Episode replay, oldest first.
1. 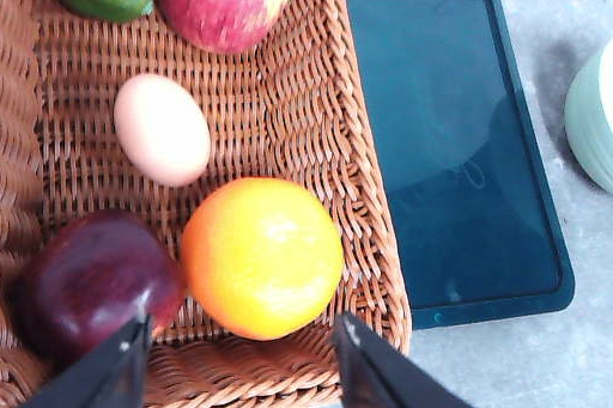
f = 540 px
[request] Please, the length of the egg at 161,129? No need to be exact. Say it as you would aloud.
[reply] Six centimetres.
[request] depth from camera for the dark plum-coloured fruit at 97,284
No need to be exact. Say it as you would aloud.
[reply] Twenty-one centimetres.
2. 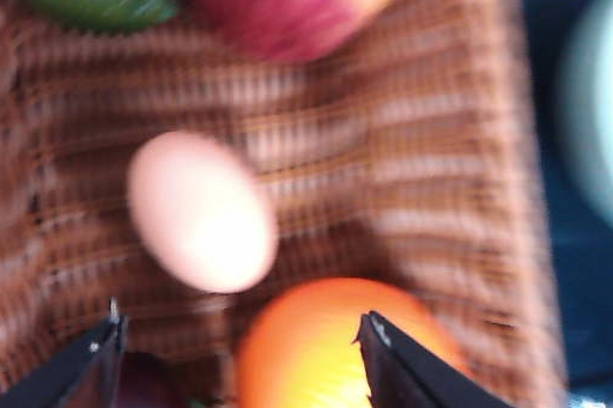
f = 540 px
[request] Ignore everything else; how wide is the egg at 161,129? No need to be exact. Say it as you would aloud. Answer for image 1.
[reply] Four centimetres.
